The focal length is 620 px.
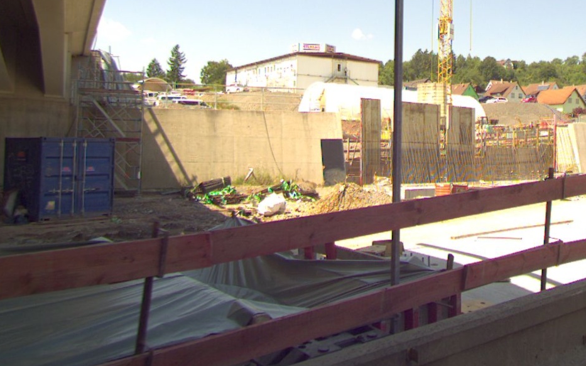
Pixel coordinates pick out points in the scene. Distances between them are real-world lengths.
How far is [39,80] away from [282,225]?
1492cm

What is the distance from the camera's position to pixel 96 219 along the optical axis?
21.6m

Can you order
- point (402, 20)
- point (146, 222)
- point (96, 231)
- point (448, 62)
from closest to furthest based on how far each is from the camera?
point (402, 20)
point (96, 231)
point (146, 222)
point (448, 62)

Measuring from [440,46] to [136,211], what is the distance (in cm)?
4337

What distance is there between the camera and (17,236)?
1778 cm

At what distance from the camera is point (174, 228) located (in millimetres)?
19822

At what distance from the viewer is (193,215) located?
23.1 meters

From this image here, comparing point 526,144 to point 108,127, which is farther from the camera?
point 526,144

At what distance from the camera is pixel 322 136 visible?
1305 inches

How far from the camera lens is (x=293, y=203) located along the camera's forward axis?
25719mm

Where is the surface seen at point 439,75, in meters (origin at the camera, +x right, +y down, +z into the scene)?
(14.69, -10.22, 60.32)

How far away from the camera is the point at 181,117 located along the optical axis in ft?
102

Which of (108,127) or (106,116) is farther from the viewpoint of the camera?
(108,127)

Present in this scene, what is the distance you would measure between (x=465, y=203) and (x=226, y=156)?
12429 mm

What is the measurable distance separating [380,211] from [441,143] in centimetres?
2522

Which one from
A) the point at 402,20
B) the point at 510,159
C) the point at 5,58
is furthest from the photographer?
the point at 510,159

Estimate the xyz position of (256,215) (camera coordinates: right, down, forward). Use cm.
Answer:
(-113, 101, 2112)

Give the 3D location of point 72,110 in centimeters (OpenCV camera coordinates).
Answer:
(-988, -327, 2977)

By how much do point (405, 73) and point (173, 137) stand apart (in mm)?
28019

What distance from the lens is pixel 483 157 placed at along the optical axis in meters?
44.9

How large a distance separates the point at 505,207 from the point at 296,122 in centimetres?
1359

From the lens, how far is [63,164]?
21433 mm

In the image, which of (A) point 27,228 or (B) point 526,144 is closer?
(A) point 27,228
